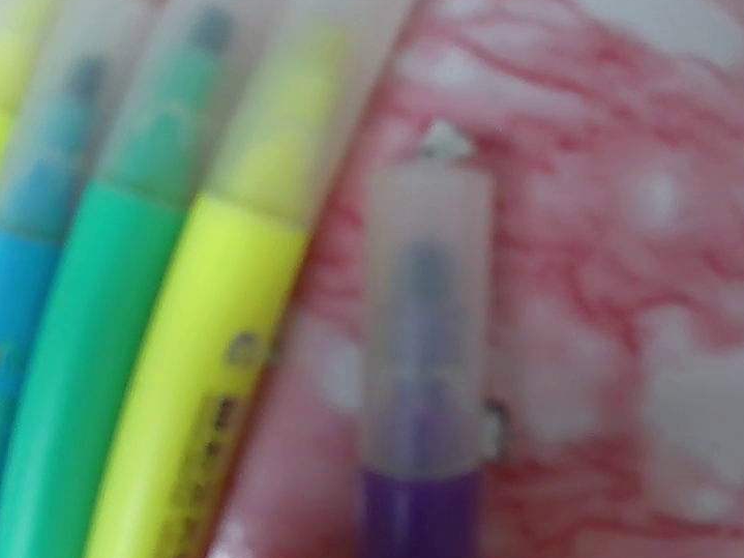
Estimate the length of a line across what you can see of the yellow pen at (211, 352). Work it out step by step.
Physical span ≈ 1.5 cm
Opposite edges: (148, 329), (262, 371)
Span in pixels = √((262 - 148)² + (371 - 329)²) = 121 px
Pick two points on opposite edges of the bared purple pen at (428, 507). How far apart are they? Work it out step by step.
Physical span ≈ 1.4 cm
Opposite edges: (362, 505), (479, 509)
Span in pixels = √((479 - 362)² + (509 - 505)²) = 117 px
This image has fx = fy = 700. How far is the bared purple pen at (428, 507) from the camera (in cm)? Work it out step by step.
Distance = focal length × physical span / span in pixels = 700 × 1.4 / 117 = 8.4 cm
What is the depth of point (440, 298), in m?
0.078
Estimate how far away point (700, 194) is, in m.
0.088
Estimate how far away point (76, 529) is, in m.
0.083
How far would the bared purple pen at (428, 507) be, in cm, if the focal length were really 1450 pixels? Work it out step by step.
Distance = focal length × physical span / span in pixels = 1450 × 1.4 / 117 = 17.4 cm
